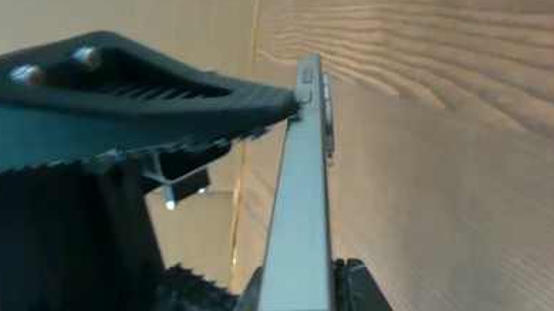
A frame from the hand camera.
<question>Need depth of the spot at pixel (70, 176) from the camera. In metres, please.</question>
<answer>Looks like 0.145 m.</answer>
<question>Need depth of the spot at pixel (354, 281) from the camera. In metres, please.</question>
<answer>Looks like 0.084 m.</answer>
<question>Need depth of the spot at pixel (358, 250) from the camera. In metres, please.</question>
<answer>Looks like 0.453 m.</answer>
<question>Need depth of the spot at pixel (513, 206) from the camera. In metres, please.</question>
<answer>Looks like 0.277 m.</answer>
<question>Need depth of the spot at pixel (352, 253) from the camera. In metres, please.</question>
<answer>Looks like 0.465 m.</answer>
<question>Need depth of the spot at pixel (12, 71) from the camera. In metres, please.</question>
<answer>Looks like 0.108 m.</answer>
